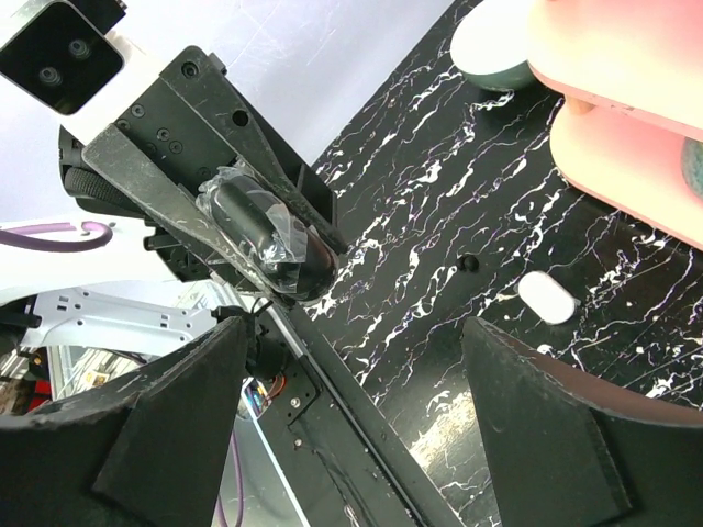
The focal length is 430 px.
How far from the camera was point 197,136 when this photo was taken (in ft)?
0.682

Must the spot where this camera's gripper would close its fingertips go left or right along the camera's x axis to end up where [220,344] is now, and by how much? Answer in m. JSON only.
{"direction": "left", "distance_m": 0.037}

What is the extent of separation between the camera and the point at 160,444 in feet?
0.278

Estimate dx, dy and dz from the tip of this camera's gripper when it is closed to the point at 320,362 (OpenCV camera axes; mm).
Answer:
(-51, 120, 486)

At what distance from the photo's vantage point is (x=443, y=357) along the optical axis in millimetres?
535

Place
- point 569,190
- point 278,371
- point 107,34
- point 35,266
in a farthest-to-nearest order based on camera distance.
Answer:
1. point 278,371
2. point 569,190
3. point 35,266
4. point 107,34

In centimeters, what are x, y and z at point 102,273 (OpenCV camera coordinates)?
(-21.0, 0.5, 35.4)

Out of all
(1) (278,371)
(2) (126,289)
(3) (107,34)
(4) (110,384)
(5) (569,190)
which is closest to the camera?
(4) (110,384)

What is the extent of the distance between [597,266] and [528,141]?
0.205m

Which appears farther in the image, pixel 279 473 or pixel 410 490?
pixel 279 473

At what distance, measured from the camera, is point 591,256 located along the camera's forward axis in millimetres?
485

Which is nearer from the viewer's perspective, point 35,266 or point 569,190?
point 35,266

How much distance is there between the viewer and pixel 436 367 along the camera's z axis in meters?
0.535

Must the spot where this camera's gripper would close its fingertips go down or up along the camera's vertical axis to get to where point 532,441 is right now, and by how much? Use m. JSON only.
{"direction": "down", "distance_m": 0.017}

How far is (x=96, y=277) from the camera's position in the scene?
358mm

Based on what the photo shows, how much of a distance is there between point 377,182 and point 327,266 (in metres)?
0.571

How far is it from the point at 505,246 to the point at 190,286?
0.626m

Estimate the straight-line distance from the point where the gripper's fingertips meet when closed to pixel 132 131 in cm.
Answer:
14.6

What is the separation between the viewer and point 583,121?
0.519 metres

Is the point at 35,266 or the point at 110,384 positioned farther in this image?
the point at 35,266

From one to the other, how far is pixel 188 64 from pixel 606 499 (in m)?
0.217

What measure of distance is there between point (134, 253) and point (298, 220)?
0.788 ft

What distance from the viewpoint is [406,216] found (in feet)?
2.127

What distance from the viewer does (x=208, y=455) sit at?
0.364 feet

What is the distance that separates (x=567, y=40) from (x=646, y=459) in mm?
422

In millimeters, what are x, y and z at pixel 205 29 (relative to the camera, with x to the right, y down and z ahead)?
(-223, -356, 635)

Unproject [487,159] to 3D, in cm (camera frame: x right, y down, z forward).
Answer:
(18.6, -15.4, 61.0)
